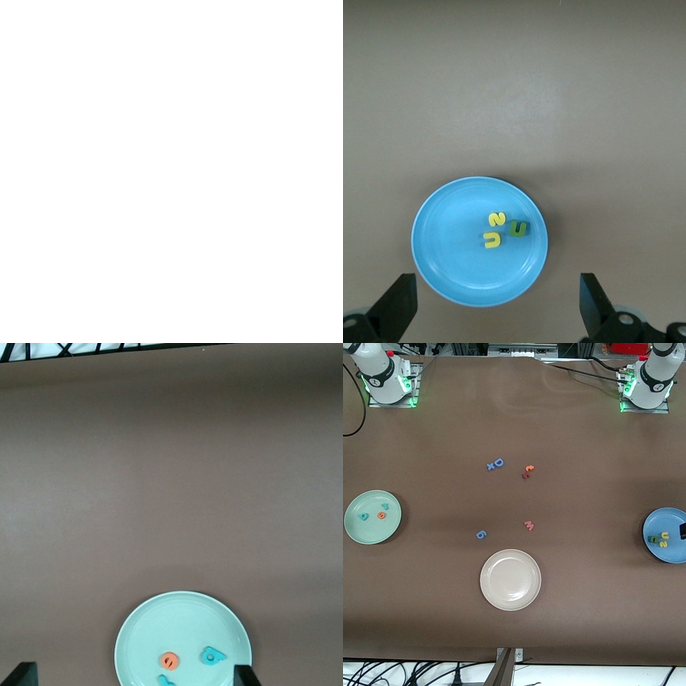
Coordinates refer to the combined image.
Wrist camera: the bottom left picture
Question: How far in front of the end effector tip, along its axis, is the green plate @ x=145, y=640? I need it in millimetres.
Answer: 325mm

